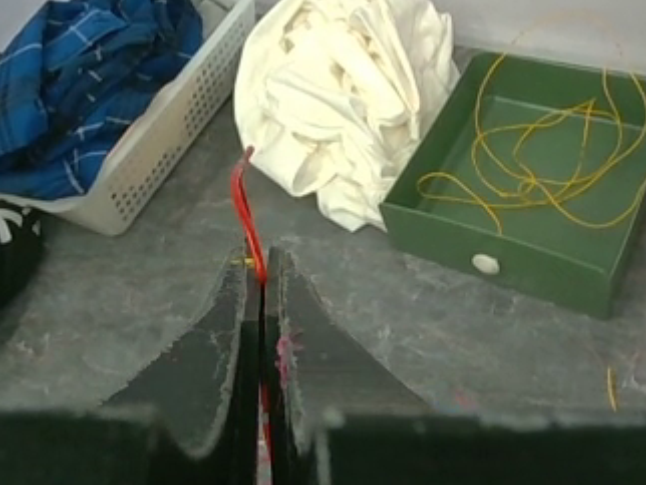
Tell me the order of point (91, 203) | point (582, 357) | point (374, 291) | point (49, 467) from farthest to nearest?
point (91, 203)
point (374, 291)
point (582, 357)
point (49, 467)

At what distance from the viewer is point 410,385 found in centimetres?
61.9

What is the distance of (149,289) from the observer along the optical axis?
0.735 meters

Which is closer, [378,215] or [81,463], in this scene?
[81,463]

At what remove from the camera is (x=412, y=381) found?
62.1cm

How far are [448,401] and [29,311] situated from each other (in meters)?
0.410

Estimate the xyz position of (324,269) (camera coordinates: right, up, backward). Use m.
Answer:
(0.000, -0.022, -0.700)

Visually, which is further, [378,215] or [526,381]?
[378,215]

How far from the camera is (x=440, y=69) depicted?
75.7cm

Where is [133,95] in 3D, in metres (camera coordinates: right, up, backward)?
(-0.174, 0.135, -0.701)

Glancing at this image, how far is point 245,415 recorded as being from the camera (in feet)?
0.252

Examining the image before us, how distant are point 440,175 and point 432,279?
0.330ft

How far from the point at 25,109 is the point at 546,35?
1.673ft

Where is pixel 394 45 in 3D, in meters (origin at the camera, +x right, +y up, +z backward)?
(0.065, 0.182, -0.711)

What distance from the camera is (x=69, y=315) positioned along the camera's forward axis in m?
0.742

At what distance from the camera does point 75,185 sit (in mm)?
663

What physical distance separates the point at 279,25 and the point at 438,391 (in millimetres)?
389

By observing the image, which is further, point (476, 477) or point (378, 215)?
point (378, 215)

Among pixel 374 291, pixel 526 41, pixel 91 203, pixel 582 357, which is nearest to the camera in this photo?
pixel 582 357

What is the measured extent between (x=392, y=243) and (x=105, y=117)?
278mm

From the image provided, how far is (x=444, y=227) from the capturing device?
62.0cm

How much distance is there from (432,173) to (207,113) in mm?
263

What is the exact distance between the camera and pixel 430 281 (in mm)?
666
